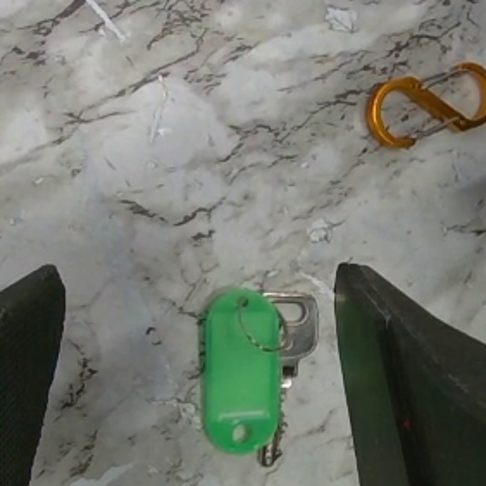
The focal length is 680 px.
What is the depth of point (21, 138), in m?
0.18
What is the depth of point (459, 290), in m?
0.23
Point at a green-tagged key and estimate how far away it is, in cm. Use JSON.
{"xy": [242, 371], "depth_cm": 19.6}
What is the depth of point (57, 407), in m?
0.18
